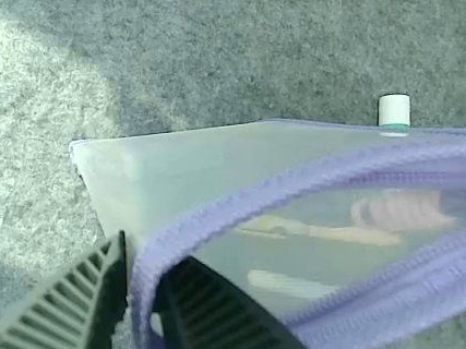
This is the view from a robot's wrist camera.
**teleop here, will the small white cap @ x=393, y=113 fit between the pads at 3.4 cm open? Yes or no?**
Yes

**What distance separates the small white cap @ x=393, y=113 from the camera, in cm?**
It's 33.8 cm away.

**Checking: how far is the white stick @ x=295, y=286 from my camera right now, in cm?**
Its depth is about 29.3 cm.

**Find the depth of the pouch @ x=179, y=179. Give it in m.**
The camera is 0.279 m from the pouch @ x=179, y=179.

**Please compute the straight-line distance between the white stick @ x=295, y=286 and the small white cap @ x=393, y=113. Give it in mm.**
It comes to 140 mm.

